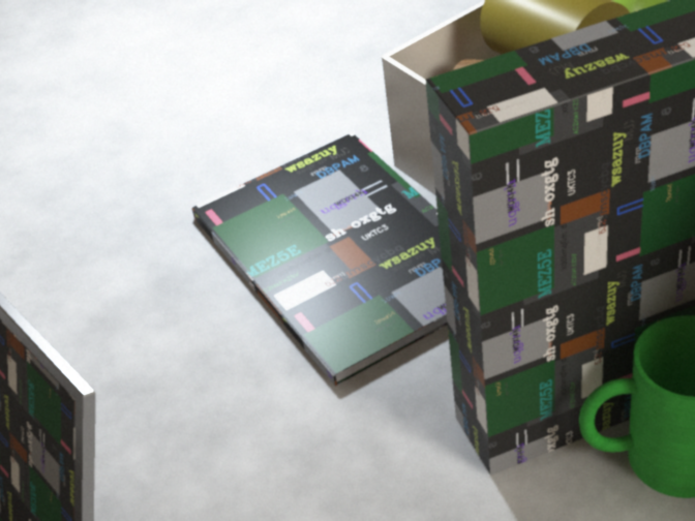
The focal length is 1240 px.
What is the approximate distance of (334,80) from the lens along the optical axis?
1239mm

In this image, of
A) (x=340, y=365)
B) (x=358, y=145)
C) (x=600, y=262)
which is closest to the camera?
(x=600, y=262)

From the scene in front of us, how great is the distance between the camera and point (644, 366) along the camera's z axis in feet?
2.732

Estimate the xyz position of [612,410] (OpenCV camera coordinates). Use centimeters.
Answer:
(18.8, 10.7, 87.5)

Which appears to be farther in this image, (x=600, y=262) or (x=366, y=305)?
(x=366, y=305)

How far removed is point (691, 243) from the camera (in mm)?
789

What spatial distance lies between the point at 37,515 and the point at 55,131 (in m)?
0.524

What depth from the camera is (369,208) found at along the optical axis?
42.23 inches

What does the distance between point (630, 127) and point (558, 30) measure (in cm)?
28.8

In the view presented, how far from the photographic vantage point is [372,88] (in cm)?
122.2

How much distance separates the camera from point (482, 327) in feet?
2.511

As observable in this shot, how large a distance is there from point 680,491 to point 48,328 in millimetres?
521

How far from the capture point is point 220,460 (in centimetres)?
90.9

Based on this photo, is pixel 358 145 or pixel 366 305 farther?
pixel 358 145

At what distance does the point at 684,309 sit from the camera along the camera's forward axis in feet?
2.725

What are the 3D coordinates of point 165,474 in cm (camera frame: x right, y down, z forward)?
(-13.2, 15.6, 90.5)

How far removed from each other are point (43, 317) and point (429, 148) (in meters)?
0.354
